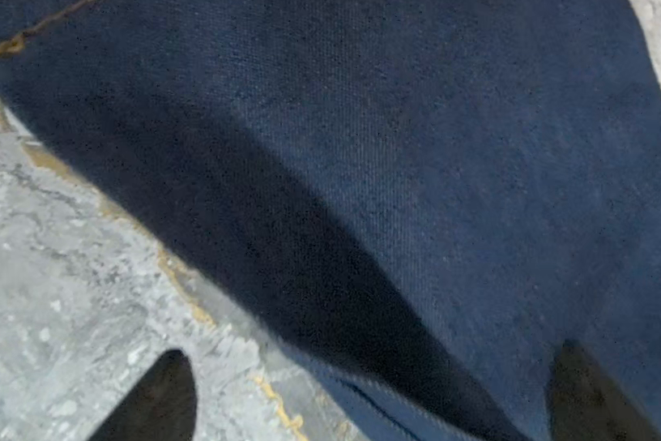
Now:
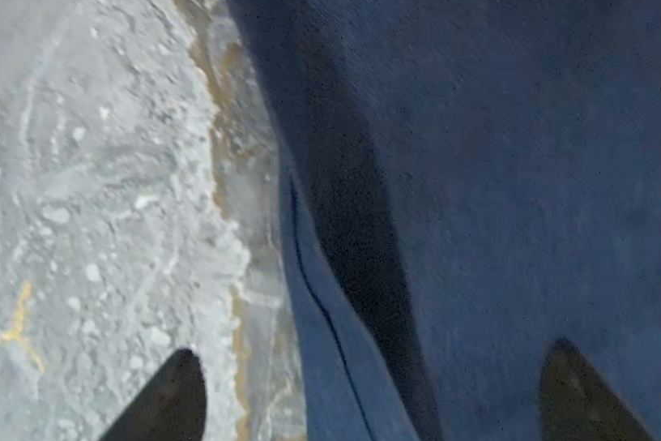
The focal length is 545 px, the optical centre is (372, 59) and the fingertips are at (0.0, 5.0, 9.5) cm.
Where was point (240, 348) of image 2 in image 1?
[291, 421]
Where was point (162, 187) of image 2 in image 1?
[144, 334]
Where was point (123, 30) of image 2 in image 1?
[31, 228]
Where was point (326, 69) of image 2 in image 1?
[237, 150]
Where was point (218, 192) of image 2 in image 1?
[197, 310]
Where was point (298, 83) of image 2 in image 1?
[207, 187]
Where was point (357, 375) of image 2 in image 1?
[392, 411]
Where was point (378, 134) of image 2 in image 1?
[316, 179]
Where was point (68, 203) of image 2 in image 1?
[70, 394]
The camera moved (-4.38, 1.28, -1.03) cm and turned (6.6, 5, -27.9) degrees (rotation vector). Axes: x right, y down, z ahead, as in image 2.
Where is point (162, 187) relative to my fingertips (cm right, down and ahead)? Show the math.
Same point in image 1: (144, 334)
Lens distortion: small
Without the rotation = (144, 334) rotated by (-6.6, -5, 27.9) degrees = (-59, 262)
Parallax in x = -59 - 162 = -221 px
Pixels from centre = -59 - 372 = -431 px
Depth = (focal length · move right - pixels from centre · move ahead) / parallax = (545 · (-4.38) - (-431) · (-1.03)) / (-221) = (-2387.1 - 443.93) / (-221) = -2831.03 / (-221) = 12.8 cm
Right of the camera ≈ -4.9 cm
Down from the camera ≈ 2.8 cm
Offset = (right, down, depth) - fingertips = (-4.9, 2.8, 12.8) - (0.0, 5.0, 9.5) = (-4.9, -2.2, 3.3) cm
Between the fingers? no
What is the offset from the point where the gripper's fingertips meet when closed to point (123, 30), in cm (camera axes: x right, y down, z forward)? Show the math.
Same point in image 1: (31, 228)
Lens distortion: small
Without the rotation = (31, 228) rotated by (-6.6, -5, 27.9) degrees = (-108, 99)
Parallax in x = -108 - 123 = -231 px
Pixels from centre = -108 - 372 = -480 px
Depth = (focal length · move right - pixels from centre · move ahead) / parallax = (545 · (-4.38) - (-480) · (-1.03)) / (-231) = (-2387.1 - 494.4) / (-231) = -2881.5 / (-231) = 12.5 cm
Right of the camera = (x - centre x) · depth / focal length = (123 - 372) · 12.5 / 545 = -5.7 cm
Down from the camera = (y - centre y) · depth / focal length = (30 - 59) · 12.5 / 545 = -0.7 cm
Offset = (right, down, depth) - fingertips = (-5.7, -0.7, 12.5) - (0.0, 5.0, 9.5) = (-5.7, -5.7, 3.0) cm
Between the fingers? no
